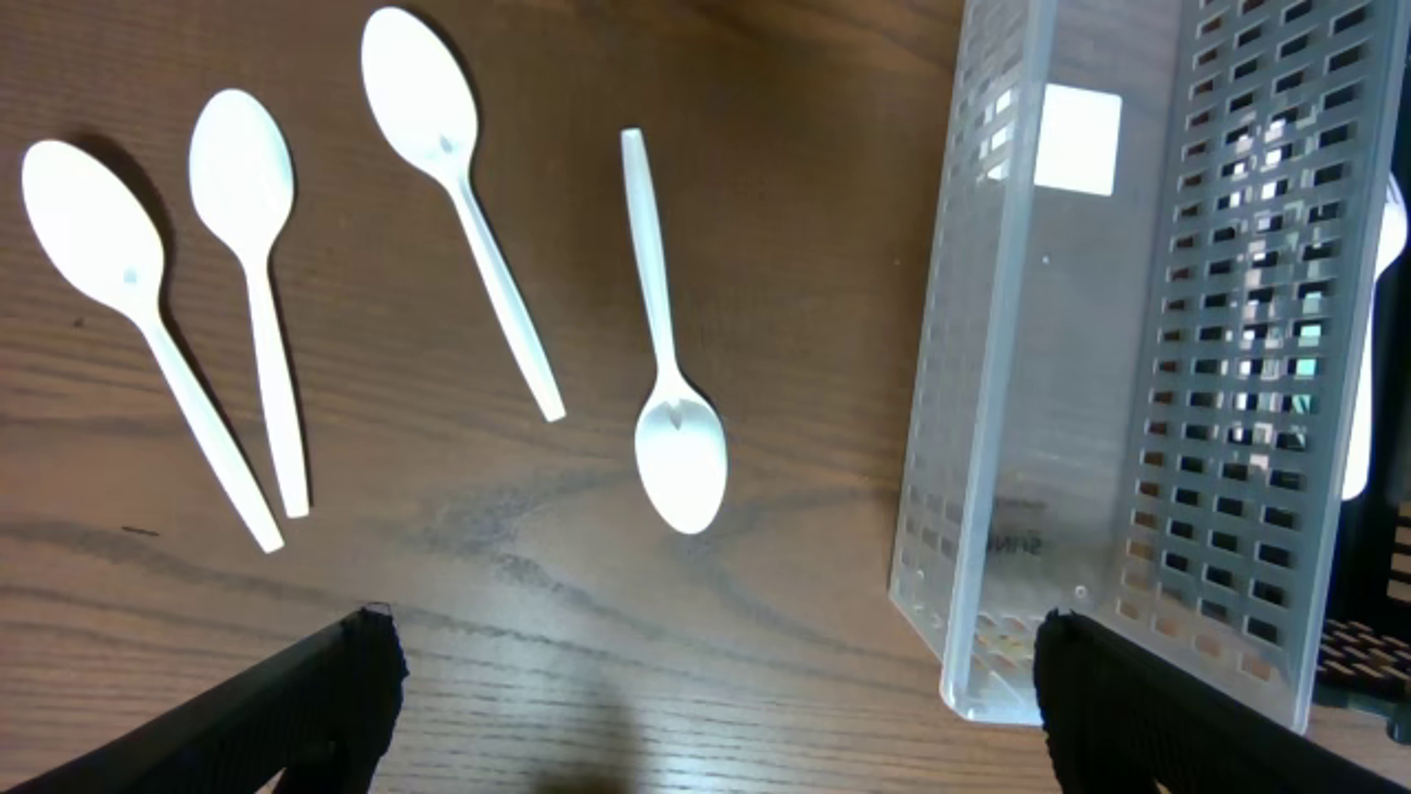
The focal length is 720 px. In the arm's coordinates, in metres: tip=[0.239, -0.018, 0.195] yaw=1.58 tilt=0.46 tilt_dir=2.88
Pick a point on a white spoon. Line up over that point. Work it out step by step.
White spoon: pixel (684, 464)
Going straight down, the gripper lands at: (643, 473)
Gap right in the picture ≈ 0.017 m
Gap up in the picture ≈ 0.004 m
Picture right, in the arm's axes = (cos(yaw), sin(yaw)) = (cos(1.58), sin(1.58)) = (-0.009, 1.000)
Picture up, in the arm's axes = (-sin(yaw), cos(yaw)) = (-1.000, -0.009)
Move = gap right × picture right + gap up × picture up = 0.017 × (-0.009, 1.000) + 0.004 × (-1.000, -0.009) = (-0.004, 0.017) m
New position = tip + move = (0.239, -0.018) + (-0.004, 0.017) = (0.235, -0.001) m
Length of the move = √((-0.004)² + 0.017²) = 0.017 m
Lined up to begin with (within 0.02 m)? 0.017 < 0.02, so yes
